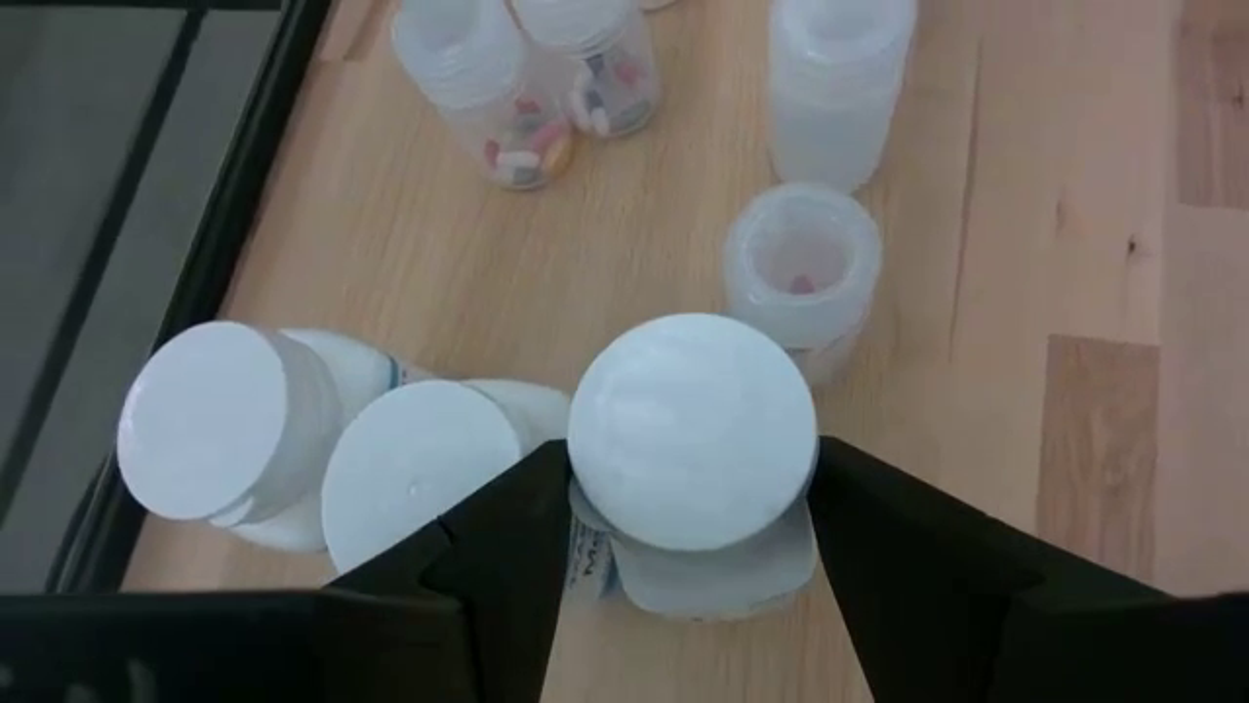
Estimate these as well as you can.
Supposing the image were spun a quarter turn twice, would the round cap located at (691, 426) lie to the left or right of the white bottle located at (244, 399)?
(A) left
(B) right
A

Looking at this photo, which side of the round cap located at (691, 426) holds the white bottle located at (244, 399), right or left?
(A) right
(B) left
B

